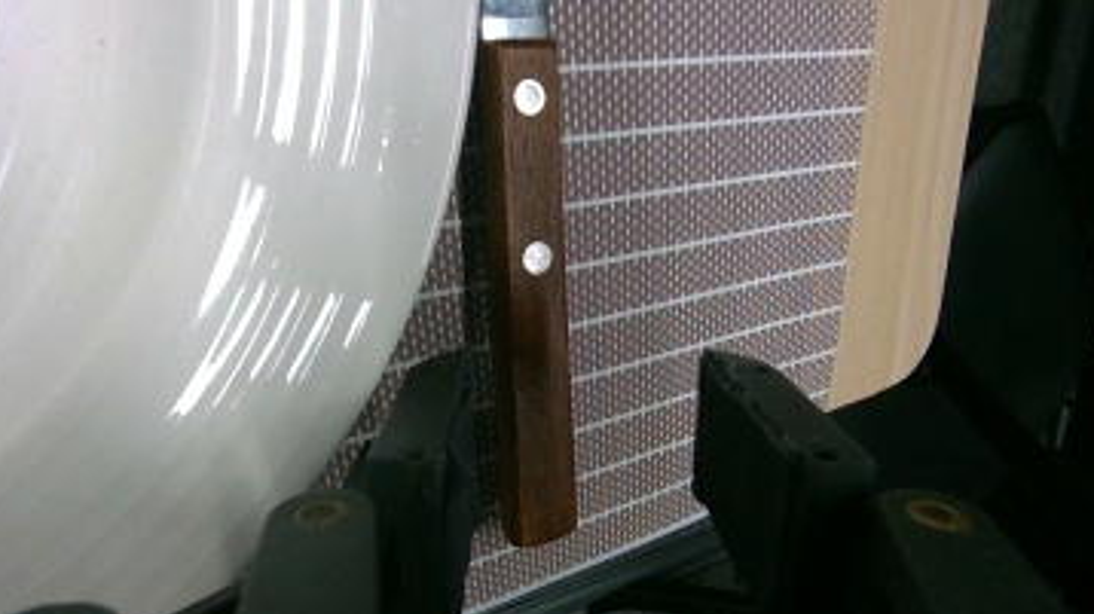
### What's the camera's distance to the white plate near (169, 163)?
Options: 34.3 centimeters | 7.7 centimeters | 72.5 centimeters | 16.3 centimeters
7.7 centimeters

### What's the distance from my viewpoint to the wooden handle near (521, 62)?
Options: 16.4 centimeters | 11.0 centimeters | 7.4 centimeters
11.0 centimeters

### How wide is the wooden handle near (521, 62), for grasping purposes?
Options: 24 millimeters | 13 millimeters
13 millimeters

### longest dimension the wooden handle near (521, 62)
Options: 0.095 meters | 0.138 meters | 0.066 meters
0.095 meters

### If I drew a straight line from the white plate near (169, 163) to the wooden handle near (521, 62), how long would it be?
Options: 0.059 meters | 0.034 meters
0.059 meters

